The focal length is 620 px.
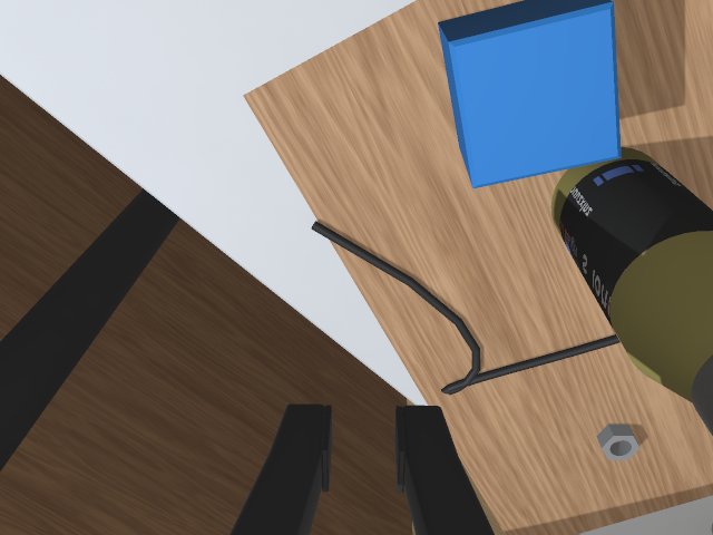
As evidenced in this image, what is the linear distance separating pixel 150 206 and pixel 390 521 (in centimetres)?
51.2

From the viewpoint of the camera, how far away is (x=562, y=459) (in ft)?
1.05

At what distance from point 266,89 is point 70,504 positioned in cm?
41.5

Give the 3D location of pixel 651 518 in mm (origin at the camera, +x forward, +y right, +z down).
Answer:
(339, 160, 136)

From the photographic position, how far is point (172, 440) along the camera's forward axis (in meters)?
0.62

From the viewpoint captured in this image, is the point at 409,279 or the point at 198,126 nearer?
the point at 198,126

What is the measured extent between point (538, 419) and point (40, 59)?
270 mm

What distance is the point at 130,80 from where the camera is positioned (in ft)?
0.78

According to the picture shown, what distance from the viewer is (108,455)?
55.3cm

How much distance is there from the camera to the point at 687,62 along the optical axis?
8.89 inches

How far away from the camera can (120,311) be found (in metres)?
0.68

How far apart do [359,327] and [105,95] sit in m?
0.14

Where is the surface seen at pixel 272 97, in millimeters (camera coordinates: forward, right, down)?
(238, -32, -65)

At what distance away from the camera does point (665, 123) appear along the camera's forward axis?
23.7 centimetres

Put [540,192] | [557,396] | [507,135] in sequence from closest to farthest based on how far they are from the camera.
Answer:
[507,135]
[540,192]
[557,396]

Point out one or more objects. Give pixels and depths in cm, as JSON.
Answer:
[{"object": "cube", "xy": [533, 87], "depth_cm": 18.7}, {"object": "bottle", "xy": [646, 266], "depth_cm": 17.4}, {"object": "nut", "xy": [615, 436], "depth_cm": 30.0}]

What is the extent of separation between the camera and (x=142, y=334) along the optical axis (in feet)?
2.24
